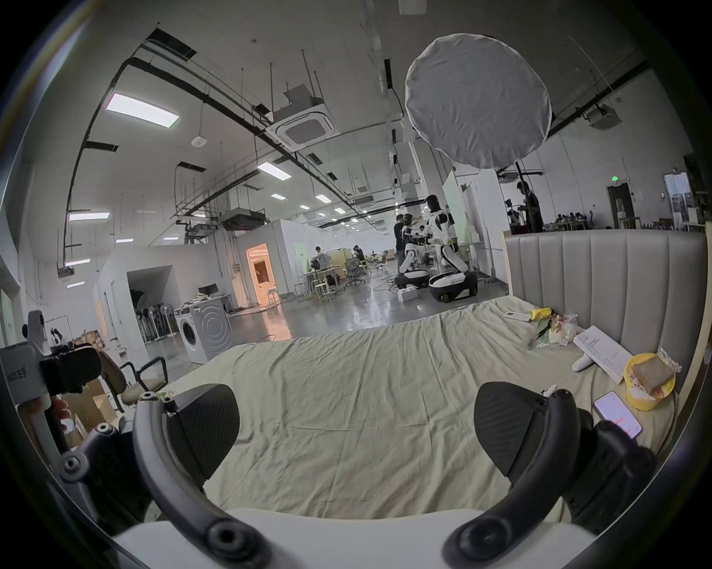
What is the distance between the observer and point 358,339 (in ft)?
3.525

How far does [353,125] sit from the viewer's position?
17.630 feet

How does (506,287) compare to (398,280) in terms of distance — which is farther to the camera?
(398,280)

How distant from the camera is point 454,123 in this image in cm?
87.5

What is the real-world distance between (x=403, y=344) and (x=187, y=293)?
7.703 m

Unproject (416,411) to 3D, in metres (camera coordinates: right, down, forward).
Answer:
(0.155, 0.329, 0.468)

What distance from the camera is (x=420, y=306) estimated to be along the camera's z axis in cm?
307.9

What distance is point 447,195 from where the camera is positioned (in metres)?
4.041

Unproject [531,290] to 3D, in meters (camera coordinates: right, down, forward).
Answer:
(0.868, 0.028, 0.810)

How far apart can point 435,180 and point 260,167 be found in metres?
4.731

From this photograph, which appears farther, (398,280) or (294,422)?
(398,280)

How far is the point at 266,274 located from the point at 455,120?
7831 millimetres

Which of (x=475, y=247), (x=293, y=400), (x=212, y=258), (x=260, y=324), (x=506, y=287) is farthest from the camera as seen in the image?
(x=212, y=258)

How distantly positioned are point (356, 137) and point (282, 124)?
4373mm

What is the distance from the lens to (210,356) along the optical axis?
2.269m

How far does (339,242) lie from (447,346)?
7505 millimetres

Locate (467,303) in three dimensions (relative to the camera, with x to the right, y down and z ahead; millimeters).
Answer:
(1450, 246, 2490)

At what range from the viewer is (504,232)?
101.2 centimetres

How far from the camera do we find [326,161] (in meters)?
7.155

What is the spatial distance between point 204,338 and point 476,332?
2921 millimetres

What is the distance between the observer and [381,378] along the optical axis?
0.666 m

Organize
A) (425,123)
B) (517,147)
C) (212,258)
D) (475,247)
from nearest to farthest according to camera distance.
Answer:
(517,147)
(425,123)
(475,247)
(212,258)

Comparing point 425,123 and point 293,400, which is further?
point 425,123
